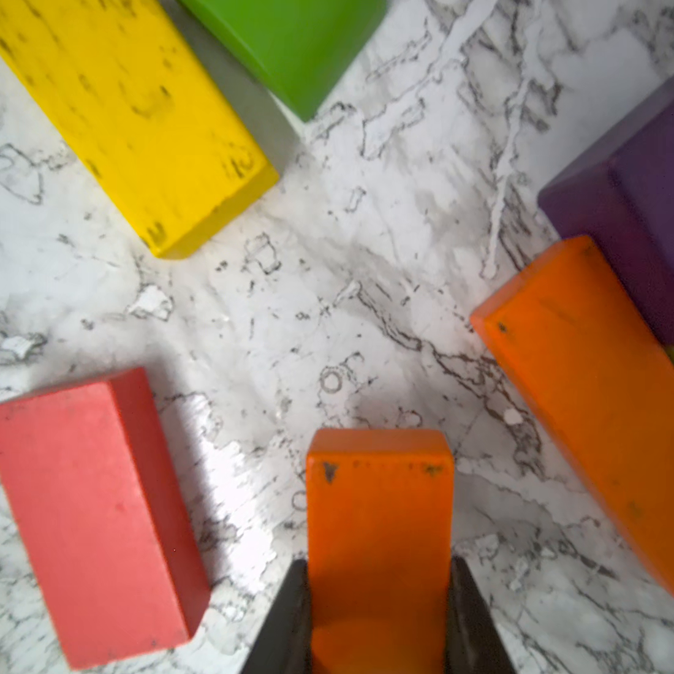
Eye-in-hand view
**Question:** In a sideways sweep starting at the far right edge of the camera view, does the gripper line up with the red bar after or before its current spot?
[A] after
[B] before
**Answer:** A

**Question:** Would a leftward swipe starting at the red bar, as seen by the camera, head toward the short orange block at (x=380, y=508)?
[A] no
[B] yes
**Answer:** A

